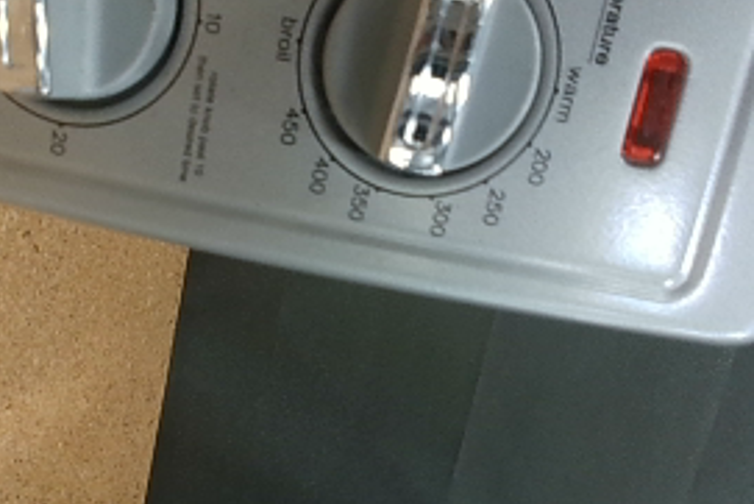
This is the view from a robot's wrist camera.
(1) How far does the red lamp extend at its longest? Report lengths in centimeters. Leave out the unit.
Solution: 2.0
(2) From the camera, how far is the red lamp? Report lengths in centimeters. Leave out the unit.
Solution: 14.4
